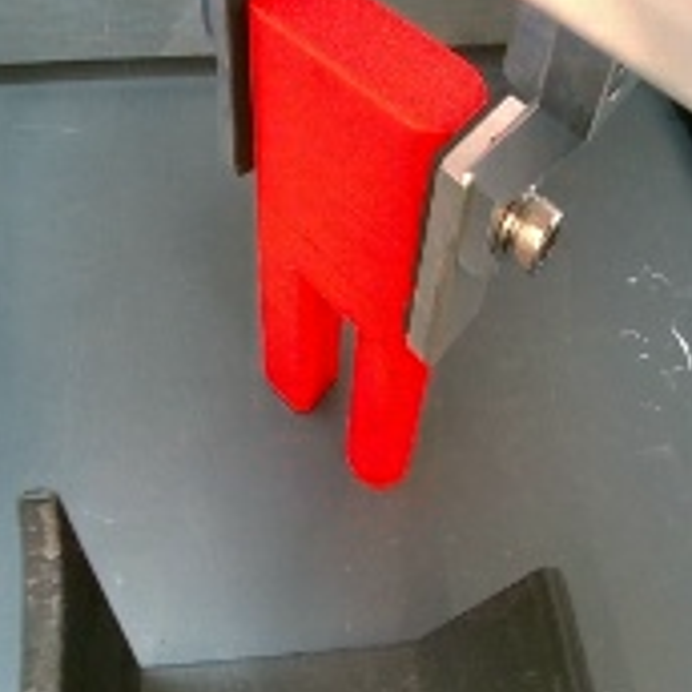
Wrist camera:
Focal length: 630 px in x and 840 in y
the spot at pixel column 195, row 681 depth - 15.5 cm
the spot at pixel column 6, row 251 depth - 23.1 cm
the spot at pixel column 448, row 484 depth - 19.3 cm
the spot at pixel column 577, row 529 depth - 18.8 cm
the spot at pixel column 90, row 291 depth - 22.4 cm
the spot at pixel column 549, row 138 depth - 10.0 cm
